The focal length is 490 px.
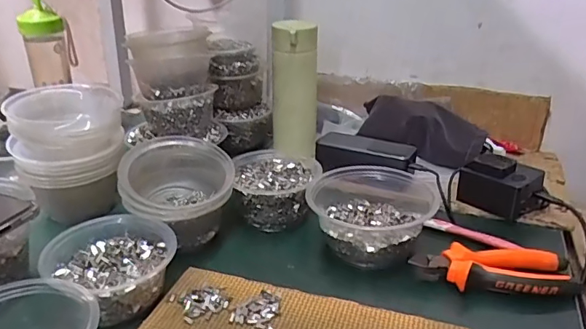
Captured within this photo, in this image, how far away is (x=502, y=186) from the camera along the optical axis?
0.558 m

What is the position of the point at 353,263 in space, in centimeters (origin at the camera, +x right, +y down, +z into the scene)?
(6.2, 10.1, 50.0)

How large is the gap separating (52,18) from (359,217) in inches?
24.59

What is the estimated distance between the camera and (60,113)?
56.8cm

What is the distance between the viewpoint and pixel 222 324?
1.364 feet

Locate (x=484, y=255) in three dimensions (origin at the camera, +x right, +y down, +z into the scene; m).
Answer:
(0.187, 0.089, 0.475)

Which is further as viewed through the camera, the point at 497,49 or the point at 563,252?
the point at 497,49

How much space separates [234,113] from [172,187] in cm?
21.1

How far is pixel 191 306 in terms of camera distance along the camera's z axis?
430 mm

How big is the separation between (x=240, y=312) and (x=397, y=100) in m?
0.438

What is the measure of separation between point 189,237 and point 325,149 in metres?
0.228

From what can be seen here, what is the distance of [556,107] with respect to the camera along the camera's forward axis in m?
0.704

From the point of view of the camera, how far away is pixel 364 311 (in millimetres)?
426

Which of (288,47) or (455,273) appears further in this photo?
(288,47)

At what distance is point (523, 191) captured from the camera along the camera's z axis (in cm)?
55.4

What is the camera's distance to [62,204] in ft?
1.909

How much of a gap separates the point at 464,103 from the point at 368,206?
0.298 m

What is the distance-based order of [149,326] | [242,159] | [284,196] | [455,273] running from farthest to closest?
[242,159] > [284,196] > [455,273] > [149,326]

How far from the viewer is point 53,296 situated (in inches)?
15.14

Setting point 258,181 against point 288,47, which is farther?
point 288,47

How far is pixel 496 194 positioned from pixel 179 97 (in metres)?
0.406

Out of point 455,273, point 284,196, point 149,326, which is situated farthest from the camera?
point 284,196

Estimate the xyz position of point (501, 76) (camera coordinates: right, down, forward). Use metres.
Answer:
(0.316, -0.134, 0.738)
